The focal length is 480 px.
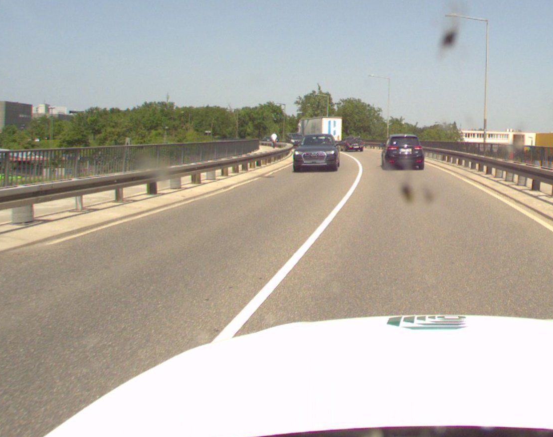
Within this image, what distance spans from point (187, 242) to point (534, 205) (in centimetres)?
642

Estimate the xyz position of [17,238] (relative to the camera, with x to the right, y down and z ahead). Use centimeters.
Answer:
(-358, 19, 865)

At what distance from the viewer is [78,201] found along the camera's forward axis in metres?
10.9

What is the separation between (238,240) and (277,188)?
288 inches

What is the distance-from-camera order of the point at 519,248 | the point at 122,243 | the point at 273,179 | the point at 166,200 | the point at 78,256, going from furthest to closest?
the point at 273,179
the point at 166,200
the point at 122,243
the point at 78,256
the point at 519,248

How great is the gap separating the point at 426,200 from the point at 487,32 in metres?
20.3

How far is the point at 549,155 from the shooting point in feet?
55.1

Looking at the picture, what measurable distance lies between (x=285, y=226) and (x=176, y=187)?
6.52 m

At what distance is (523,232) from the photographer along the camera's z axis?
6.91 meters

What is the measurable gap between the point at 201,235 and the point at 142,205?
3.79 metres

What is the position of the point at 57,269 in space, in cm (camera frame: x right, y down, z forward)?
(-245, 52, 695)

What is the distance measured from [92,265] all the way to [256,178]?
1255cm

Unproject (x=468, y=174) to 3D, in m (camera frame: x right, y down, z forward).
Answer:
(6.98, -1.45, 16.85)

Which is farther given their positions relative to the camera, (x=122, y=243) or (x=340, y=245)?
(x=122, y=243)

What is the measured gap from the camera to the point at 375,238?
24.0 ft

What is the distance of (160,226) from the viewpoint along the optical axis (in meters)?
9.69

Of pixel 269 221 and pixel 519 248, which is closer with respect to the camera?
pixel 519 248

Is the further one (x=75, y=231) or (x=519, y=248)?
(x=75, y=231)

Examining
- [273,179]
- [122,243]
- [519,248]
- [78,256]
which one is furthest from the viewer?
[273,179]

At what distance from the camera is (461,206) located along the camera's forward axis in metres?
9.76

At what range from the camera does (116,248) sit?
8.07 metres

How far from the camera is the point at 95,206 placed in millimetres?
11588

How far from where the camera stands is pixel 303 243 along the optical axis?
24.0 ft
